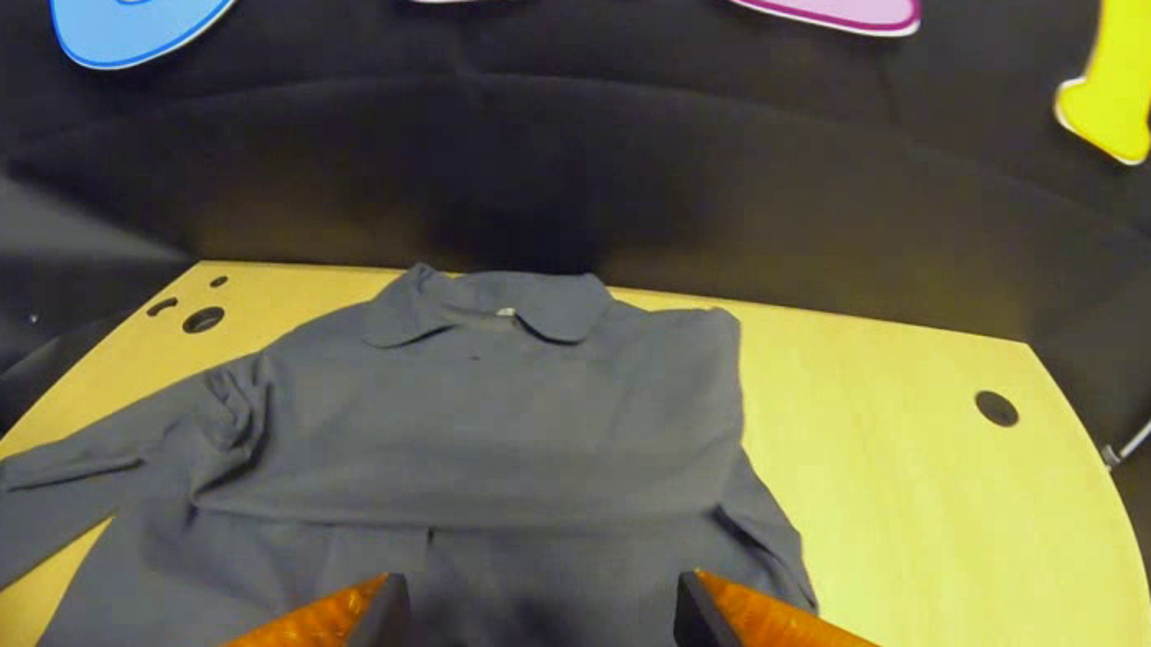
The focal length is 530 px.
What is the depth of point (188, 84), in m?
0.350
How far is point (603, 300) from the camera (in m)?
0.512
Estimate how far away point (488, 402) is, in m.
0.410
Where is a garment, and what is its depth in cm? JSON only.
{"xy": [471, 440], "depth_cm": 37.3}
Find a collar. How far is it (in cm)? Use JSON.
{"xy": [559, 303], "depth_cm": 50.7}
